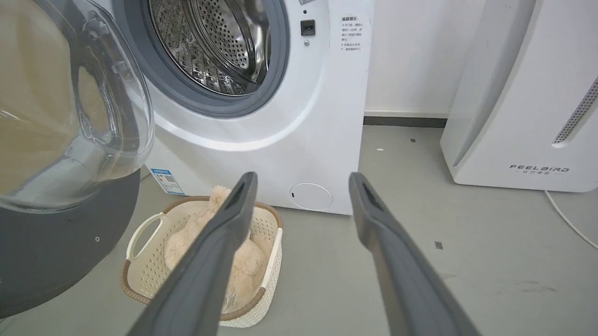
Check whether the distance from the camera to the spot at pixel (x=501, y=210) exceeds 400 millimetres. Yes.
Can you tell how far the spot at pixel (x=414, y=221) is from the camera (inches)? 24.5 inches.
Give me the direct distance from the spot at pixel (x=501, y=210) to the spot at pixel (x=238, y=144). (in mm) 729 millimetres.
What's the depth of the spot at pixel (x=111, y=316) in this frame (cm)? 51.1 centimetres.
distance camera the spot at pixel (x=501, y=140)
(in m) 0.551 metres.
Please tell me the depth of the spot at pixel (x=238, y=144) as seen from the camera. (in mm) 551 millimetres.
